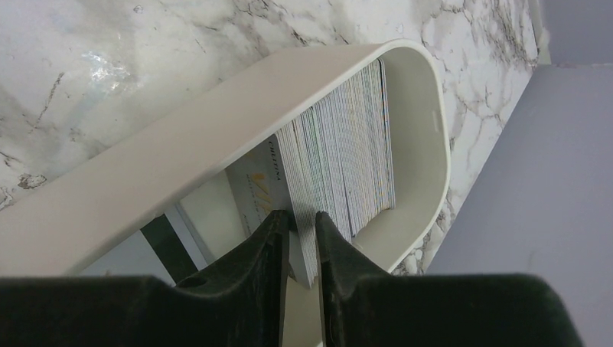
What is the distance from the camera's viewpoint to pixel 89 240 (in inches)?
3.25

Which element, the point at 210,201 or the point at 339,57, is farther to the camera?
the point at 210,201

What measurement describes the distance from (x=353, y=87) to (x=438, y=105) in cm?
4.1

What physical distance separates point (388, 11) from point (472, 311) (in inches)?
9.18

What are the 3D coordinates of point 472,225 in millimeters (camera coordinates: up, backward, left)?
(-61, -384, -195)

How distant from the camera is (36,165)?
132 millimetres

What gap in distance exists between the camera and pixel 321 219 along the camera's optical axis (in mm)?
126

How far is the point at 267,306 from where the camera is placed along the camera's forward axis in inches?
3.34

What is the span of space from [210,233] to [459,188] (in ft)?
0.921

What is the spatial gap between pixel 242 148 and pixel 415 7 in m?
0.209

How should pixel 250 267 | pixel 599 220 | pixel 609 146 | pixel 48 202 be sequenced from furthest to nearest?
pixel 609 146 > pixel 599 220 > pixel 48 202 > pixel 250 267

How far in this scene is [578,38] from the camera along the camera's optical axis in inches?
14.75

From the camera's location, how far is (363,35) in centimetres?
21.7

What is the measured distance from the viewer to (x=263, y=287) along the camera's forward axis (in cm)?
7.8

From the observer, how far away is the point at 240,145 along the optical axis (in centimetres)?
9.4

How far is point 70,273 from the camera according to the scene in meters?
0.079

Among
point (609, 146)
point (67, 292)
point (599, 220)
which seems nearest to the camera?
point (67, 292)

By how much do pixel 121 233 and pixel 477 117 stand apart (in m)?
0.347

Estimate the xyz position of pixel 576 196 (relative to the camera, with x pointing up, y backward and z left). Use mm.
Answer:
(-24, -335, -281)

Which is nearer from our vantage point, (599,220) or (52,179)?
(52,179)

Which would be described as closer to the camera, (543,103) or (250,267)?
(250,267)

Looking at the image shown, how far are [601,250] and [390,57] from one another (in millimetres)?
316

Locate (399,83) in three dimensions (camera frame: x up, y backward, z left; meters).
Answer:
(0.042, -0.152, -0.043)
